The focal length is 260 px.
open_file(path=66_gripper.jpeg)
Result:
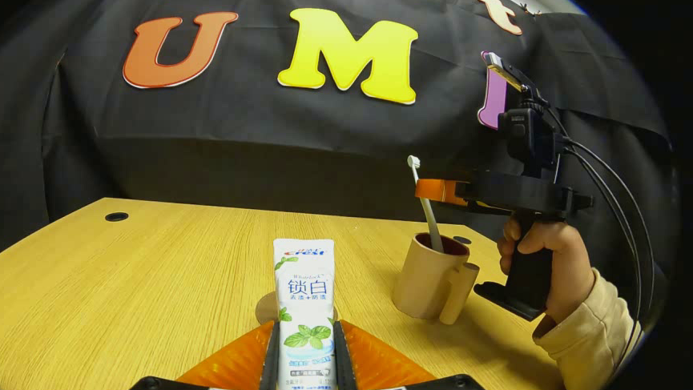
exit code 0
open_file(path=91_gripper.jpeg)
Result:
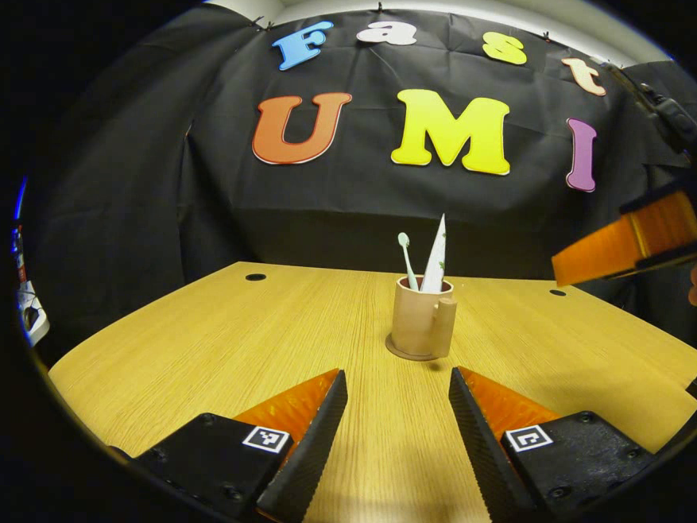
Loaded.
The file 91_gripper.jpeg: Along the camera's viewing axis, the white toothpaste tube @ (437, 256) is 304 mm out.
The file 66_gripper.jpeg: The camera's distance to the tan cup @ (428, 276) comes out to 256 mm.
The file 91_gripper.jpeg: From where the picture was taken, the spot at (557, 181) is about 524 mm away.
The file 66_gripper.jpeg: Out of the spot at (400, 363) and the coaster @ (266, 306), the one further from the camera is the coaster @ (266, 306).
